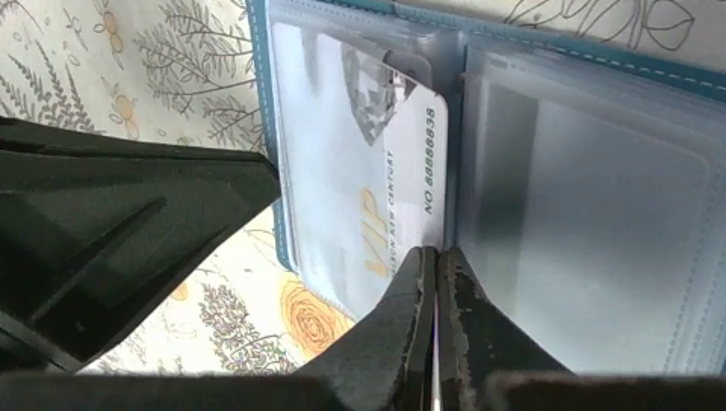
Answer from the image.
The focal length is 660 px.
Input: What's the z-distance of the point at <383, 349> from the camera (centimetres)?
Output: 8.7 cm
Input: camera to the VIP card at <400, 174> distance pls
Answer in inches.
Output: 6.4 in
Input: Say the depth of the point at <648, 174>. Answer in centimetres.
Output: 12.4 cm
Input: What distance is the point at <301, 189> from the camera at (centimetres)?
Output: 20.5 cm
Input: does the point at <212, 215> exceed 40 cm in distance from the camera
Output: no
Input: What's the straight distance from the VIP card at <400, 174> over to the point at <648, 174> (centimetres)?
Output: 6.0 cm
